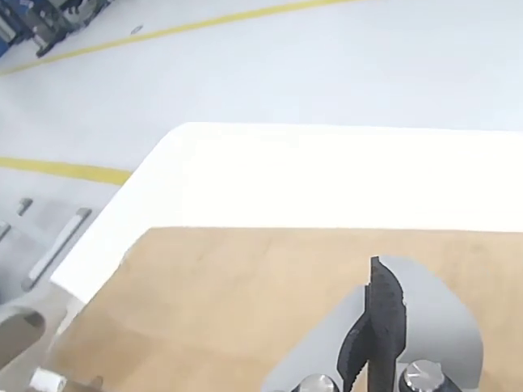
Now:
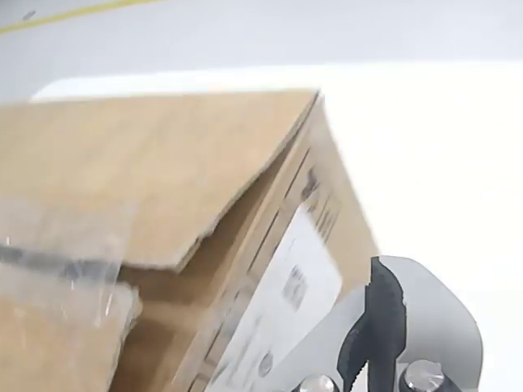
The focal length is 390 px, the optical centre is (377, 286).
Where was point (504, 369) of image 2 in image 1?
out of view
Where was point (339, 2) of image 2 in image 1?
[437, 18]
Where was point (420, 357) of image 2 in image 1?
moved
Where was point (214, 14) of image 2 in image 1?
[311, 31]
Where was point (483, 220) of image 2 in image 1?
out of view
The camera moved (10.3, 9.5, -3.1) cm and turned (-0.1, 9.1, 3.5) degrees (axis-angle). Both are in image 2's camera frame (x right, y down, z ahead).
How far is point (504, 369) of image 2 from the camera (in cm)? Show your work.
Match in image 1: out of view, so can't triangulate
Depth ≈ 26.7 cm
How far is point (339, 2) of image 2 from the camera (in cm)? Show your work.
Match in image 1: (437, 18)
Lens distortion: too large to triangulate
Depth ≈ 174.8 cm
